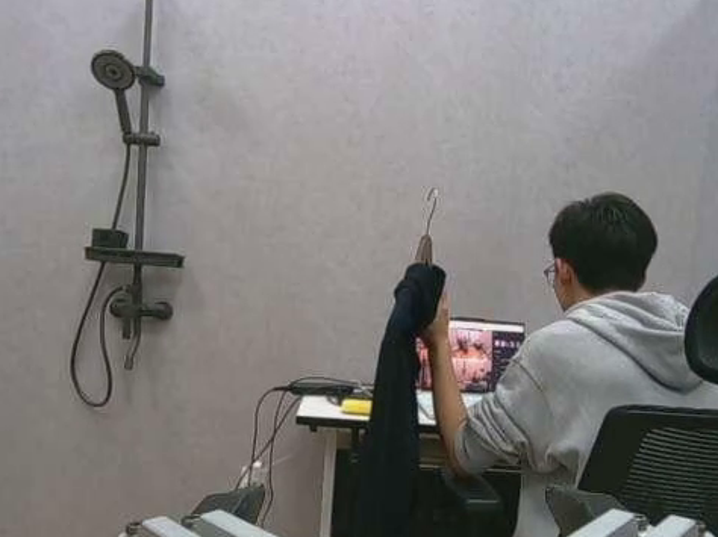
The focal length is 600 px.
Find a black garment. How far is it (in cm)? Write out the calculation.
Location: (390, 454)
Opposite edges: (372, 401), (417, 408)
Size in the image = √((417 − 372)² + (408 − 401)²) = 46 px
True size ≈ 7.6 cm
Depth = focal length × true size / size in the image = 600 × 7.6 / 46 = 99.1 cm
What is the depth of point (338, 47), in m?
1.844
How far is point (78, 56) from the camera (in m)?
1.813
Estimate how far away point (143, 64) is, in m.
1.812
